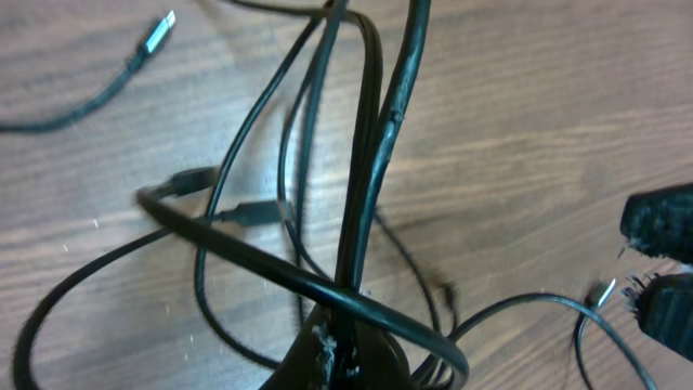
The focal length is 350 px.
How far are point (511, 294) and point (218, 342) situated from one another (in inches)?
9.28

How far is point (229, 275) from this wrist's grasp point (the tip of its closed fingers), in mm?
150

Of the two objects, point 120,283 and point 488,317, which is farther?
point 488,317

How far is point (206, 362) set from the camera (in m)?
0.216

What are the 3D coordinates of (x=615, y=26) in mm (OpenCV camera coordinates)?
(288, -182, 374)

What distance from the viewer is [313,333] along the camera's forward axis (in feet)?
0.240

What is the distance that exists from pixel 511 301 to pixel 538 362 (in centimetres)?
6.1

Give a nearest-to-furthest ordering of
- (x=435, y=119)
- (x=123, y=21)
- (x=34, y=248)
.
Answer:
(x=34, y=248) → (x=123, y=21) → (x=435, y=119)

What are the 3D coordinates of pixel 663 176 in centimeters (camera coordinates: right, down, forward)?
(34.6, -2.2, 38.1)

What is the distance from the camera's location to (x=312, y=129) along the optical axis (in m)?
0.250

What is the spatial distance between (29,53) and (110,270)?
0.430ft

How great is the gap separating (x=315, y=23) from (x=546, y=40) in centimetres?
23.1

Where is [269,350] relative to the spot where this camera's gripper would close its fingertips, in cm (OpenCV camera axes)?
(-5.0, 6.7, 13.4)

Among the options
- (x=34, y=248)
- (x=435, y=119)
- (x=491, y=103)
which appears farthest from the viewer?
(x=491, y=103)

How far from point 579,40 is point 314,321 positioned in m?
0.411

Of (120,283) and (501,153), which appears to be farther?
(501,153)

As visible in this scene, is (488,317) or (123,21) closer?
(123,21)

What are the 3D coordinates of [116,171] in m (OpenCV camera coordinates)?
(-0.138, -0.014, 0.207)

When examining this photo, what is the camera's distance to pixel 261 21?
0.801ft

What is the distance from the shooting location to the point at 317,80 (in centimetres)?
25.5

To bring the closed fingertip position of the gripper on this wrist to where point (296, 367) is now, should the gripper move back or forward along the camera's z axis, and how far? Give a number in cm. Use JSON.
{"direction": "back", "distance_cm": 3.5}

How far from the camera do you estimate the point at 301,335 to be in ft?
0.239

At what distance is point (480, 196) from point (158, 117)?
24.7cm

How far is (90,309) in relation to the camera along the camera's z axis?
0.198 m

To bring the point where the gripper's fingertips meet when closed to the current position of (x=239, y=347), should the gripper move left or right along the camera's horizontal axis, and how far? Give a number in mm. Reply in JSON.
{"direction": "left", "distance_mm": 68}

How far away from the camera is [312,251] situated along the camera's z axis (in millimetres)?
244

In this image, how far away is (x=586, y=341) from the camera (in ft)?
1.064
